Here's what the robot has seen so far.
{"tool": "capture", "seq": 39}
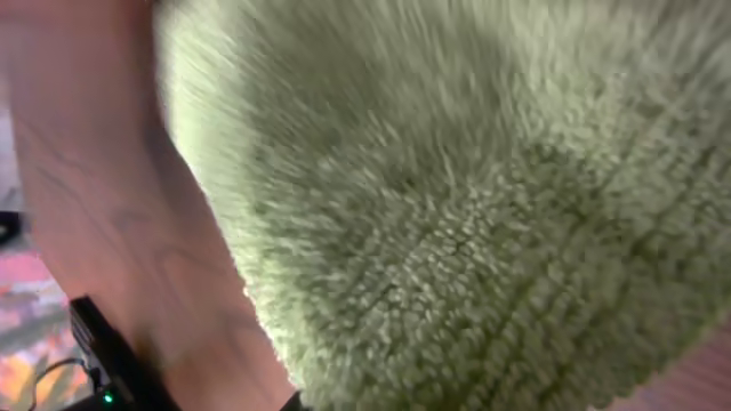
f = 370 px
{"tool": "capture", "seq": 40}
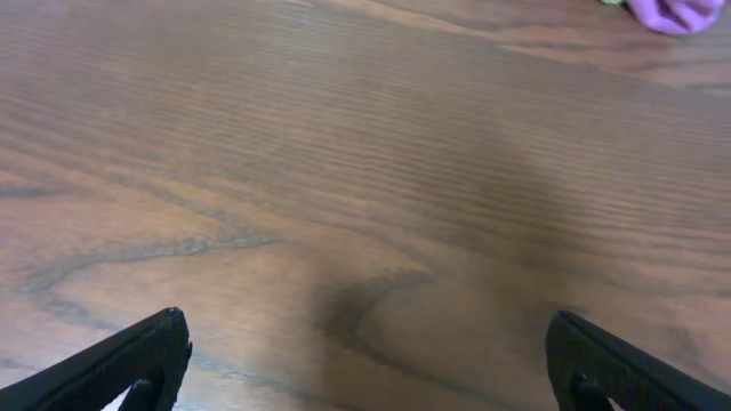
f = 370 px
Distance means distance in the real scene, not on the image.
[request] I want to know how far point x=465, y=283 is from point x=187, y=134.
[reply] ~17.3 cm
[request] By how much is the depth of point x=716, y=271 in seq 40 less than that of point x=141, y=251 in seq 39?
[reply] 16.1 cm
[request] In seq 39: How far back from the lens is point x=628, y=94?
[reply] ~9.3 cm
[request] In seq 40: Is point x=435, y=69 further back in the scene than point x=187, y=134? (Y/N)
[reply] Y
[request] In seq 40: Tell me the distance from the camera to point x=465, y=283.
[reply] ~18.6 cm
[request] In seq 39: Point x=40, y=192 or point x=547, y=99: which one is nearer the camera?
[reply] Point x=547, y=99
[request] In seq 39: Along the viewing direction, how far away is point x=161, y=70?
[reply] ~27.8 cm
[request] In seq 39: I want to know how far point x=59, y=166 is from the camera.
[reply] ~50.5 cm
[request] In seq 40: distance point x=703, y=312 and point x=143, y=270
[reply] ~28.3 cm
